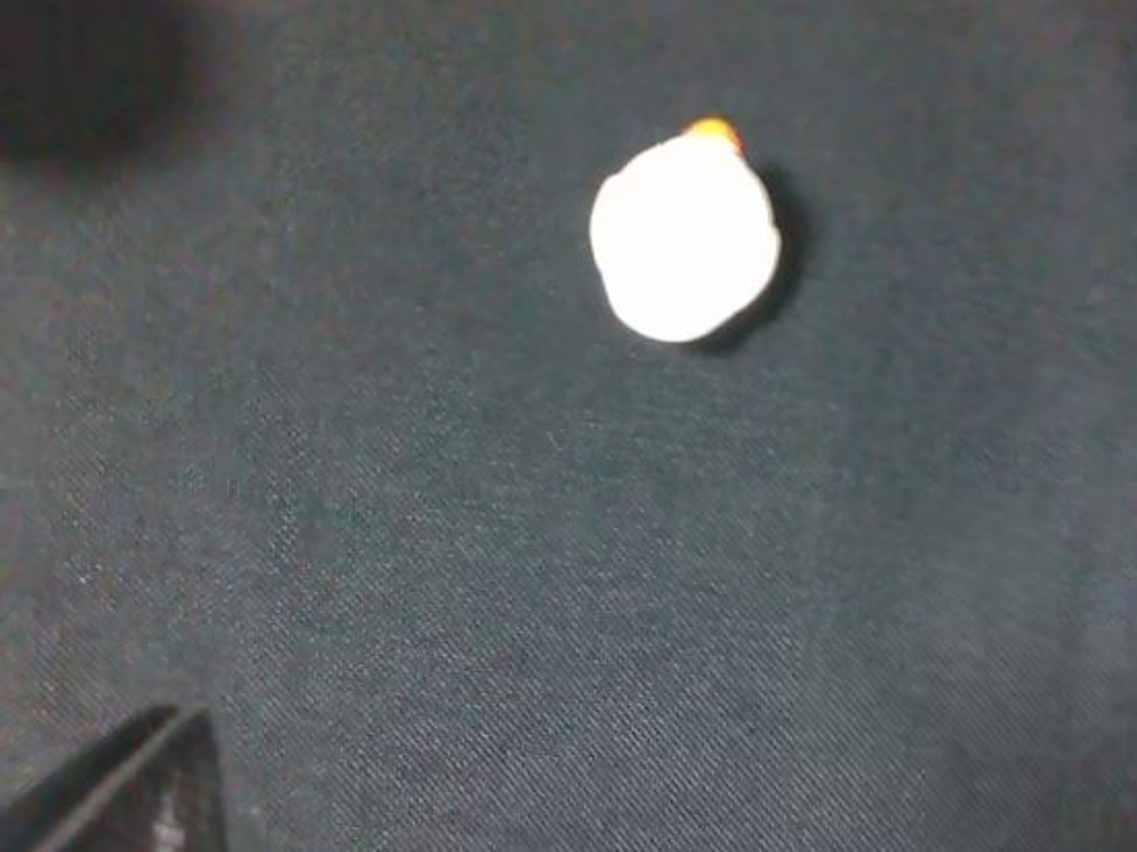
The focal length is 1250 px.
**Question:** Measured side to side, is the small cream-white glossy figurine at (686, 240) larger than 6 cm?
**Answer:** No

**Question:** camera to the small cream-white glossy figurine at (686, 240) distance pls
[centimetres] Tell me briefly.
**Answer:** Somewhere near 31.4 cm.

